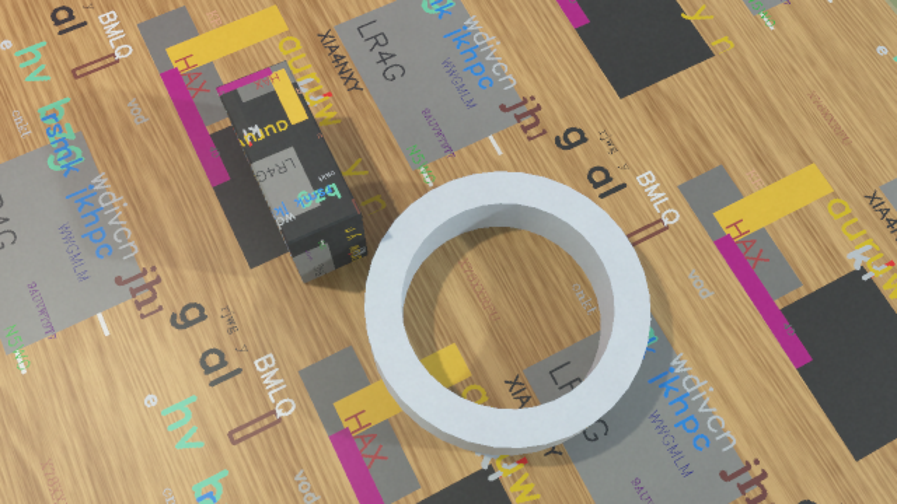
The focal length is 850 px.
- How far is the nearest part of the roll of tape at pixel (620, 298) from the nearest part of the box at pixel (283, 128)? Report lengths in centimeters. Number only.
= 0.7
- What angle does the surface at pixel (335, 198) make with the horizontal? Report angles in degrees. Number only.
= 0
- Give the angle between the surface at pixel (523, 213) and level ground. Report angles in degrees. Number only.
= 90
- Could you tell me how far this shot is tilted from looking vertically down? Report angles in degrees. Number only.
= 19
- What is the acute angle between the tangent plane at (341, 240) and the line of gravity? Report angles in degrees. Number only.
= 0
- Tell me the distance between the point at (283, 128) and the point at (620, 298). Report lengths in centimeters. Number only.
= 13.4
